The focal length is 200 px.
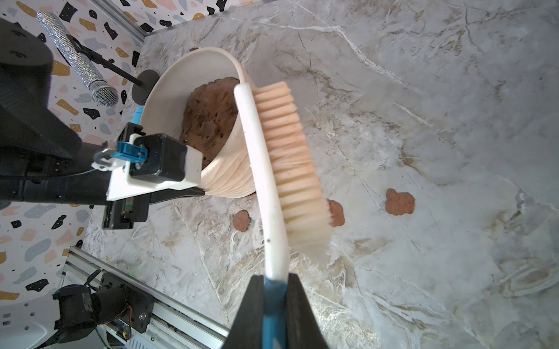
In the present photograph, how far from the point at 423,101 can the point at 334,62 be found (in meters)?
0.174

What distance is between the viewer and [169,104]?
337 mm

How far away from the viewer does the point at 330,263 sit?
12.74 inches

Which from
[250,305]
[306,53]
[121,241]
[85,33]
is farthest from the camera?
[85,33]

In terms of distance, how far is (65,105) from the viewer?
58.2 cm

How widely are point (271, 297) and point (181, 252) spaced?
0.450 metres

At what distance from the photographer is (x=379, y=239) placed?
303 mm

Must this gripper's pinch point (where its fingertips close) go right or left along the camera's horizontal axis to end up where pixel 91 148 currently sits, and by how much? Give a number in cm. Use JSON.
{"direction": "left", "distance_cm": 16.7}

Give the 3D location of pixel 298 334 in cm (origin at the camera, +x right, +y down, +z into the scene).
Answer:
(0.7, 4.6, 6.0)

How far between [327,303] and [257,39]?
55.5cm

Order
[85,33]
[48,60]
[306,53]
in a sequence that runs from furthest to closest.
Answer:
[85,33] > [306,53] > [48,60]

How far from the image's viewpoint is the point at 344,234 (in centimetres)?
32.4

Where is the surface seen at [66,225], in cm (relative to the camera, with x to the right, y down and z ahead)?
(-65.1, 15.2, 60.8)

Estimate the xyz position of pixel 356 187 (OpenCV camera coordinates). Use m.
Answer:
(0.137, 0.023, 0.332)

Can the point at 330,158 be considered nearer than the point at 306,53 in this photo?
Yes

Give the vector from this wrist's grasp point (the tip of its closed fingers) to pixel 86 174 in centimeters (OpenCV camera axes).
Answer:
(-16.7, -4.9, 7.7)

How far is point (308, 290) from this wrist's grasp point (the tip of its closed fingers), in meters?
0.274

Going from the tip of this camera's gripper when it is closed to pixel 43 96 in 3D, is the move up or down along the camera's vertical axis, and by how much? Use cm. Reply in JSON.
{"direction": "up", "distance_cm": 10.1}

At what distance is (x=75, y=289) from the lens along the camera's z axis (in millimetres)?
397

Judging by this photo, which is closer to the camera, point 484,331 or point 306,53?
point 484,331

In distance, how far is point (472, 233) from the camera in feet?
0.866

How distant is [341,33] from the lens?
0.404 meters

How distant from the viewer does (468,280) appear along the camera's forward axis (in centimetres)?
25.6

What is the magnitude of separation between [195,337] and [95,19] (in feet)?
2.952

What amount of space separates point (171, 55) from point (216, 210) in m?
0.508

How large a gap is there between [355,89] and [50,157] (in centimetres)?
41.7
